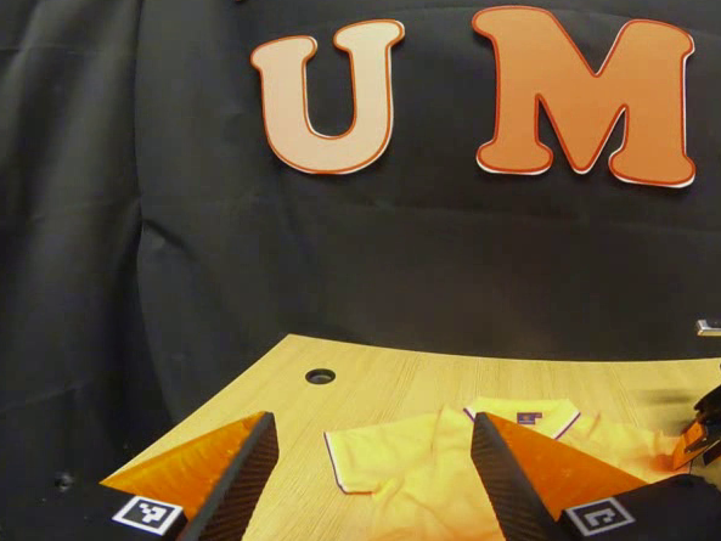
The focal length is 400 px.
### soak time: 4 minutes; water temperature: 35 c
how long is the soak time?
the soak time is 4 minutes.

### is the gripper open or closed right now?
the gripper is open, with a wide gap between its two fingers.

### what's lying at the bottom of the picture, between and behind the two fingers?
it's a yellow-orange polo shirt.

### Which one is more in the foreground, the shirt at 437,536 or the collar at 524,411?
The shirt

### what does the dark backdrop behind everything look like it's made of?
it looks like it's made of black fabric.

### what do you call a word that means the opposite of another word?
an antonym

